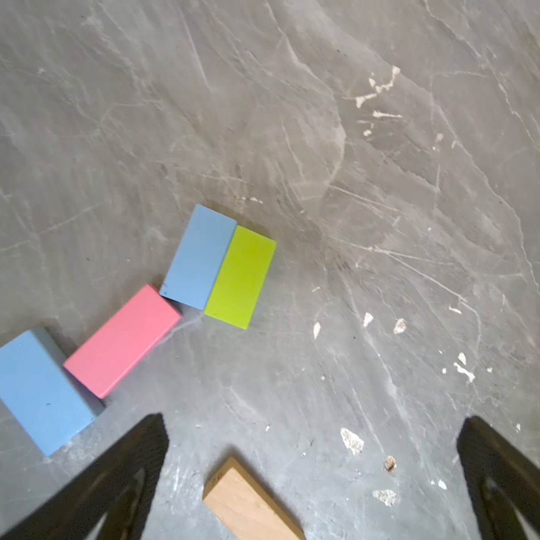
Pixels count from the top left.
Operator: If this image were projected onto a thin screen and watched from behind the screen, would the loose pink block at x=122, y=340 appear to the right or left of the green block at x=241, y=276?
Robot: Right
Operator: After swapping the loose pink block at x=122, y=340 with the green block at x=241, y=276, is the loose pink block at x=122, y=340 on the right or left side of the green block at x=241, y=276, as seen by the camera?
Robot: Right
